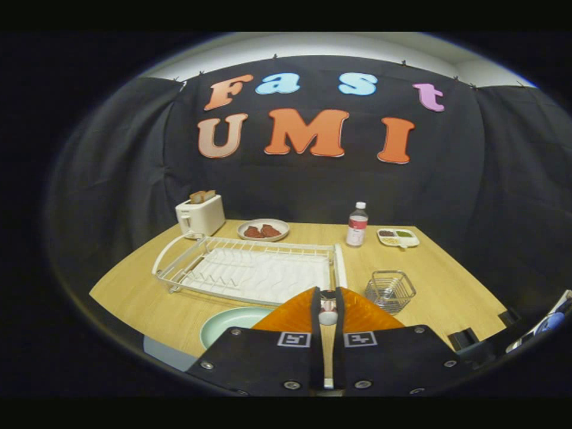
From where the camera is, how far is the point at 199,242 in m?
0.55

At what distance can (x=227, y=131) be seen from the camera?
2.665ft

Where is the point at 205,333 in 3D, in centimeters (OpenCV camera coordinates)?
(-15.6, 23.5, 26.2)

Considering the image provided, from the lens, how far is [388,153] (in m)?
0.71

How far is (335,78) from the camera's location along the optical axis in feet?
2.05

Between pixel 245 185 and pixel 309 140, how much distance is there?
37.4 centimetres

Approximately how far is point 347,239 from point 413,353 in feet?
1.97

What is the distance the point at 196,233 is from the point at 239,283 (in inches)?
12.38

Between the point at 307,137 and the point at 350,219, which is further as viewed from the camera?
the point at 307,137

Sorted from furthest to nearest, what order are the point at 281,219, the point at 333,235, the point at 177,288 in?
1. the point at 281,219
2. the point at 333,235
3. the point at 177,288

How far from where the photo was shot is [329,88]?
64.9 centimetres

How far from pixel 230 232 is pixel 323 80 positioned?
0.82 m

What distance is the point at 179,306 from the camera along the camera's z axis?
0.35 m

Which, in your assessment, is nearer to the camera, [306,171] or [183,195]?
[306,171]

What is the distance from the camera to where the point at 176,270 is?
0.48 meters

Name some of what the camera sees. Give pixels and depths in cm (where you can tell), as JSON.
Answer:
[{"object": "plate", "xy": [227, 322], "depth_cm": 30.6}, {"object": "spoon", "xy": [328, 316]}]

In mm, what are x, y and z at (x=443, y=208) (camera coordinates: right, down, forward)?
(758, -42, 724)

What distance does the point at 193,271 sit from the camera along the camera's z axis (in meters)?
0.49
